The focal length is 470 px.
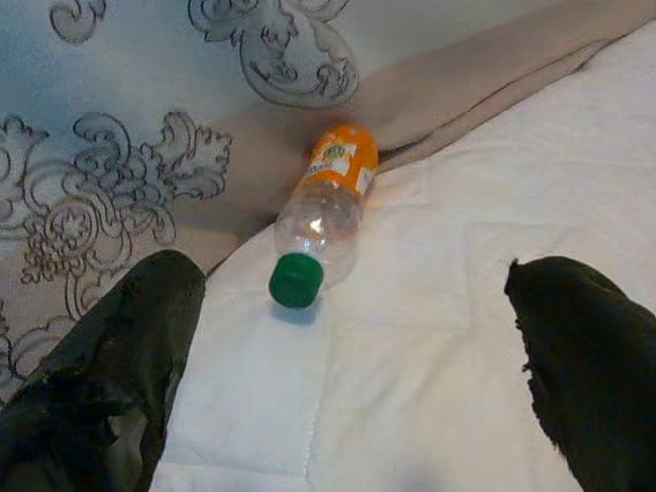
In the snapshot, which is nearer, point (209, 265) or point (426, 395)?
point (426, 395)

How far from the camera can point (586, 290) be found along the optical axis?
82mm

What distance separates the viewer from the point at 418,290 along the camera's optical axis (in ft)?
1.001

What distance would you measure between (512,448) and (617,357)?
19.2 cm

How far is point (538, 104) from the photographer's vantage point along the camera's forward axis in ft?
1.487

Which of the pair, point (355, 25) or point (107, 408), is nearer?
point (107, 408)

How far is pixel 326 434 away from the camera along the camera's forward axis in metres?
0.247

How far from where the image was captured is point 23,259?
9.06 inches

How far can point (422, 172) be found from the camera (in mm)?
392

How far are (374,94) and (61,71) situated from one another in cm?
22.8

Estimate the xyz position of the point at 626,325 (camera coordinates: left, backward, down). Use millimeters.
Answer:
(-46, -72, 12)

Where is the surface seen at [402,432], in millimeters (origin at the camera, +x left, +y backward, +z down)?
(-39, -244, 98)

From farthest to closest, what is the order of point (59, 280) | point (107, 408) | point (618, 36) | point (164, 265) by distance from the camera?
point (618, 36), point (59, 280), point (164, 265), point (107, 408)

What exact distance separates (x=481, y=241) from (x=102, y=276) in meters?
0.249

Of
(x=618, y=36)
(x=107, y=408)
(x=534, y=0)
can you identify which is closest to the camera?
(x=107, y=408)

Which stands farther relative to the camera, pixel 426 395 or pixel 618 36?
pixel 618 36

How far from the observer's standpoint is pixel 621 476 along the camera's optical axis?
2.67 inches

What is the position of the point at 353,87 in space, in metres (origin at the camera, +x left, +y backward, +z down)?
(-0.020, -0.356, -0.123)

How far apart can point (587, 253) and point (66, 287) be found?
12.87 inches

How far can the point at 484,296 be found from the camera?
0.982ft

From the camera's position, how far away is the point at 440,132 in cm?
42.3

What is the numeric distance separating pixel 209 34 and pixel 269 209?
5.57 inches

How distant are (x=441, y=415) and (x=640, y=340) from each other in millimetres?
196
